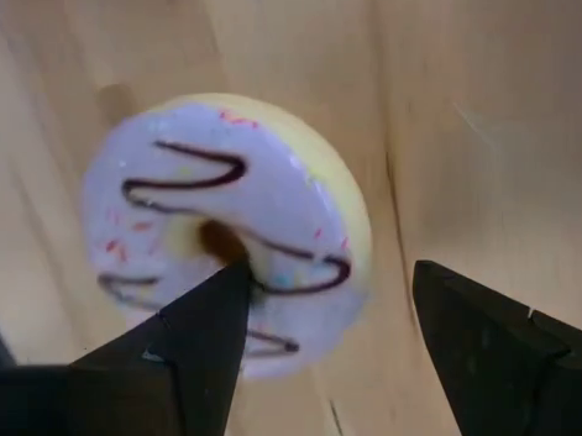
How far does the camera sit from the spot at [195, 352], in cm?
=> roughly 6.6 centimeters
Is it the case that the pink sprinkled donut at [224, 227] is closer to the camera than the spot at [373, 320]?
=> yes
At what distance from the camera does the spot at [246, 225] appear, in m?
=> roughly 0.099 meters
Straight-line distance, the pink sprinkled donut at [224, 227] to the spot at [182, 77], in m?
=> roughly 0.049 meters
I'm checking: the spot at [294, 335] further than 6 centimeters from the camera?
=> yes
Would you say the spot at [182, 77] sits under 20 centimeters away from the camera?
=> yes
